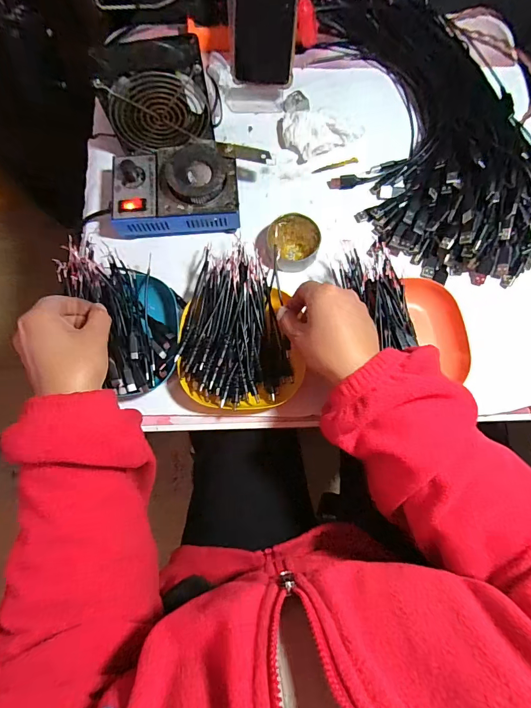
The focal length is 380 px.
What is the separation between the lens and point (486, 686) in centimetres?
17.7

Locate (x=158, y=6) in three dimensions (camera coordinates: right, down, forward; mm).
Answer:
(-147, -474, 544)

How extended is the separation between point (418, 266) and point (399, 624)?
0.38 metres

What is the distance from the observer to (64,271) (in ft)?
1.41

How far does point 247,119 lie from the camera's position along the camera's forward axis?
1.756 ft

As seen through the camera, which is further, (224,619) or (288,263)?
(288,263)

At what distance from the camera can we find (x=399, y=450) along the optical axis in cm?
30.1

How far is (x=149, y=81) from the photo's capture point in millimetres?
437

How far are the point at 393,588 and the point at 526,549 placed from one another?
106 millimetres

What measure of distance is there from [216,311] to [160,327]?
0.257 ft

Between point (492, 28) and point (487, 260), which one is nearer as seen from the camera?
point (487, 260)

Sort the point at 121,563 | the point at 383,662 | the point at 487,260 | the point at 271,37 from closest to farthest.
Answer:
1. the point at 383,662
2. the point at 121,563
3. the point at 487,260
4. the point at 271,37

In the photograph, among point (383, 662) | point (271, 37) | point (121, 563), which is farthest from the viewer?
point (271, 37)

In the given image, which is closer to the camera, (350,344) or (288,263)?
(350,344)

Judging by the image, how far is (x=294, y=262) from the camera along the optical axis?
0.47 meters

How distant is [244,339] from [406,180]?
298mm

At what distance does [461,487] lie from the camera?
285mm

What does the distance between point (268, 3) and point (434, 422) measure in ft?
2.09

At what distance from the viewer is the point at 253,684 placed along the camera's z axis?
0.619 feet

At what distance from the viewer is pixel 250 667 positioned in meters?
0.20

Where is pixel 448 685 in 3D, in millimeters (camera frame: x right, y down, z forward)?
(92, 167, 185)

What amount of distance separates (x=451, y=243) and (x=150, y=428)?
16.00 inches

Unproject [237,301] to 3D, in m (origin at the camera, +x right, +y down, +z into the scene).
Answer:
(-0.032, -0.057, 0.423)
